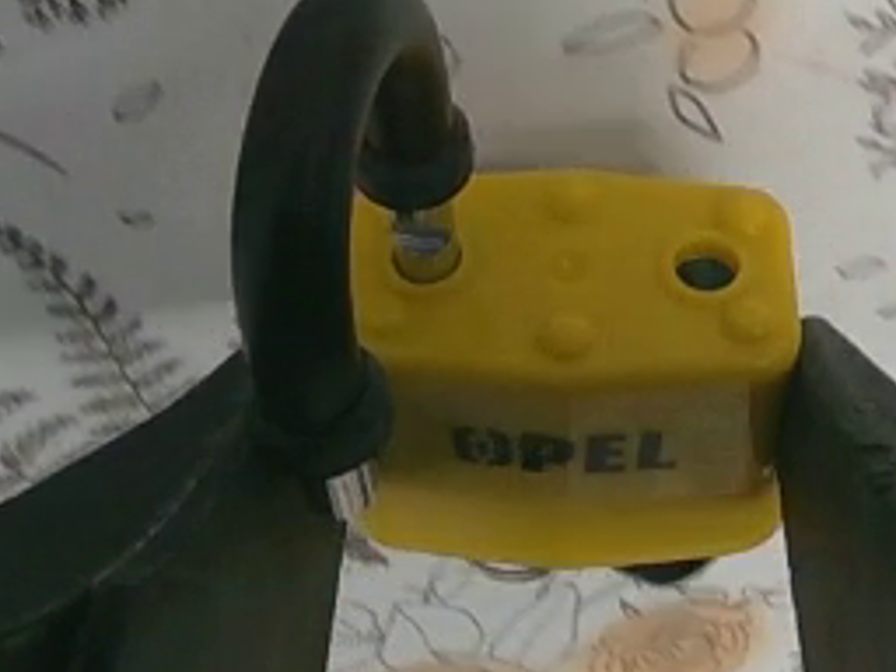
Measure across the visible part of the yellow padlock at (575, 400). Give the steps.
Real size ≈ 3.9 cm
Edges: (575, 173), (575, 565)
Size in pixels = 565 - 173 = 392 px
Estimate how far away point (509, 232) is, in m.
0.129
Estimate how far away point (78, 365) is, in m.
0.158
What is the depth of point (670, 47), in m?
0.150
